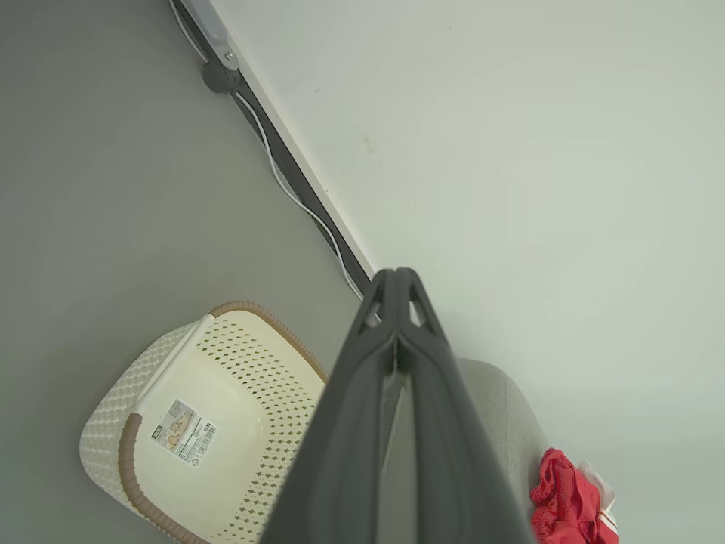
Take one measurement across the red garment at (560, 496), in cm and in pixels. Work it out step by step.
Actual size ~ 10.1 cm
Endpoints: (529, 496), (600, 496)
Size in the image = 600 - 529 = 71 px
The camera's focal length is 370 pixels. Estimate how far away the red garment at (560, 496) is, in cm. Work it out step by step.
Depth = focal length * actual size / size in the image = 370 * 10.1 / 71 = 52.6 cm
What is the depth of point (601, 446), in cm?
98.9
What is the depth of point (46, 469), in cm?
31.5
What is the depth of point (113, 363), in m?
0.384
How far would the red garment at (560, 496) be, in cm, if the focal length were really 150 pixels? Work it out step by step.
Depth = focal length * actual size / size in the image = 150 * 10.1 / 71 = 21.3 cm
